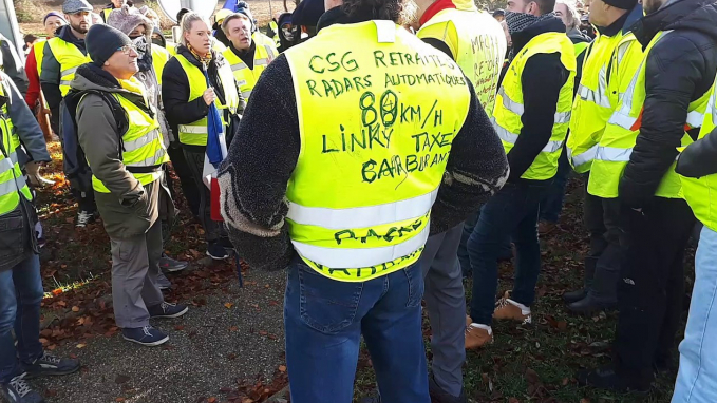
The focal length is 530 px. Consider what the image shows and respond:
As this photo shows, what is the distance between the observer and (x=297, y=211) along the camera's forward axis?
1810mm

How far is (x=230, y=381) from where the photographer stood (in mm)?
3503

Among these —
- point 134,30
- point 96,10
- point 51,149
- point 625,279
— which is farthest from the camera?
point 96,10

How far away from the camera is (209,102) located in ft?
15.1

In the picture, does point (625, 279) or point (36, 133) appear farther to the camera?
point (36, 133)

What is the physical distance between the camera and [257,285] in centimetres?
475

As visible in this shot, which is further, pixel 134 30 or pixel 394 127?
pixel 134 30

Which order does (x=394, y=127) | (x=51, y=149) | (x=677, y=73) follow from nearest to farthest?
(x=394, y=127), (x=677, y=73), (x=51, y=149)

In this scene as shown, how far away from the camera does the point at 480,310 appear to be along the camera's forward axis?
366 cm

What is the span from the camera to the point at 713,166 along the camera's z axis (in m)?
1.91

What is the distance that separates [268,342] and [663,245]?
8.72ft

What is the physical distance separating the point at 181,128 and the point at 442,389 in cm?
326

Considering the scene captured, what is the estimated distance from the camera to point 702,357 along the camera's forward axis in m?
1.97

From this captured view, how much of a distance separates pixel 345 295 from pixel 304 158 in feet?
1.72

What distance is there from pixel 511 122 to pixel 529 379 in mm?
1630

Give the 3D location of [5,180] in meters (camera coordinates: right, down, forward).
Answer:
(-1.97, -0.12, 2.98)

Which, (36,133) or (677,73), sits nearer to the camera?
(677,73)

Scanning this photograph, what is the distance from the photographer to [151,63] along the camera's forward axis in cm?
475

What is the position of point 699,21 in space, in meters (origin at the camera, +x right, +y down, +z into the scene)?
(1.62, -0.86, 2.53)

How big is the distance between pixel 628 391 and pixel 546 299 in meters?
1.27

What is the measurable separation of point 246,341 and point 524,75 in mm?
2667

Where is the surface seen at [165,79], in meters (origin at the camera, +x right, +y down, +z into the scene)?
(-1.67, -1.06, 4.60)

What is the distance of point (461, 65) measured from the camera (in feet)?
8.89
